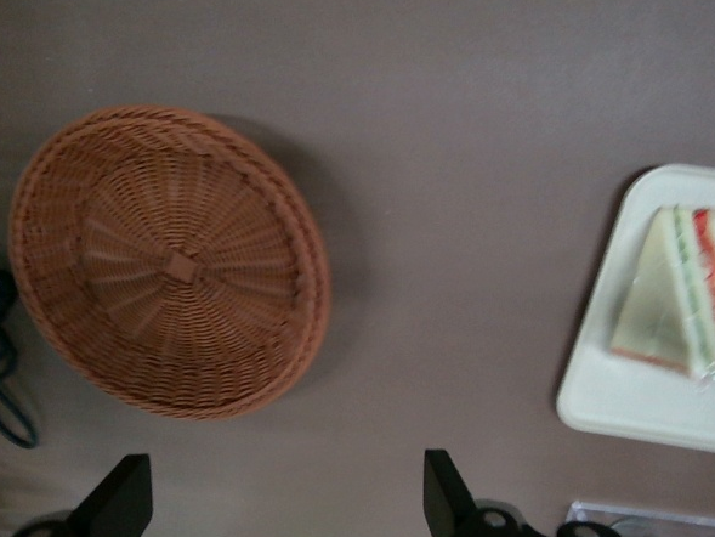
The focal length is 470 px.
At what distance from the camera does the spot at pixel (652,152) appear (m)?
From the viewpoint of this photo, the spot at pixel (652,152) is 0.395 meters away.

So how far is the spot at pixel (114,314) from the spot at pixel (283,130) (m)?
Measured point to point, the spot at pixel (114,314) and the spot at pixel (283,130) are 0.252 meters apart.

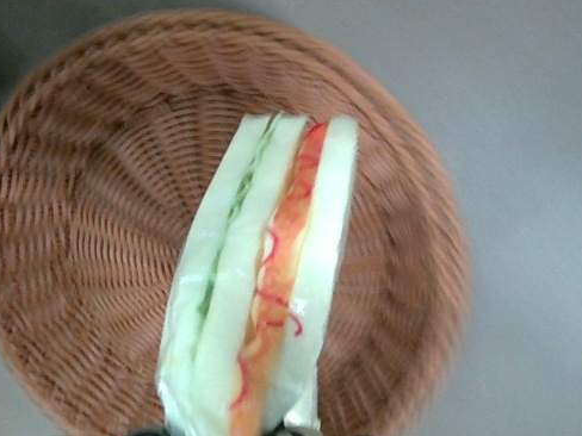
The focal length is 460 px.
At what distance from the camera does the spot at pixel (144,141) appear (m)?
From the viewpoint of this photo, the spot at pixel (144,141) is 0.289 meters away.

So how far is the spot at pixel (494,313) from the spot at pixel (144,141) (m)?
Measured point to point, the spot at pixel (494,313) and the spot at pixel (144,141) are 0.247 meters apart.

